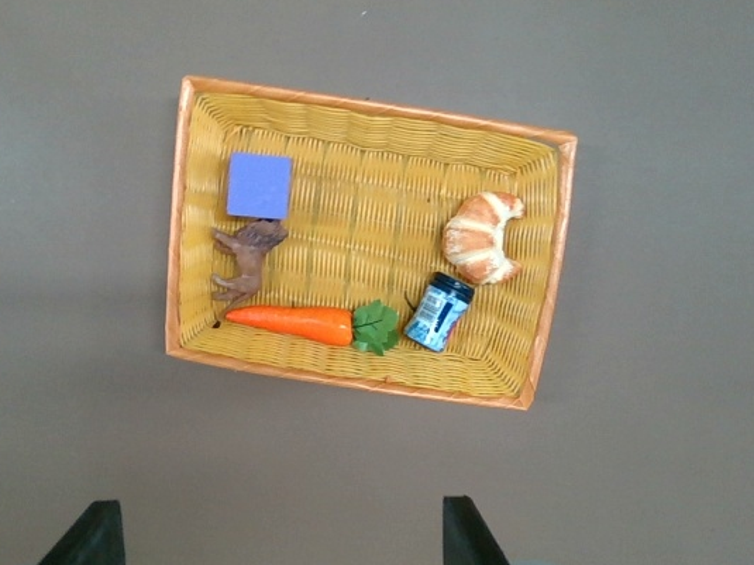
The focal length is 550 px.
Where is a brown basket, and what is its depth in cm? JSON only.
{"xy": [384, 172], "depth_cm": 59.3}
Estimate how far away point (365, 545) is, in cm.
66.2
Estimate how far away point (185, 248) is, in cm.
55.4
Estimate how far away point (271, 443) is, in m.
0.644
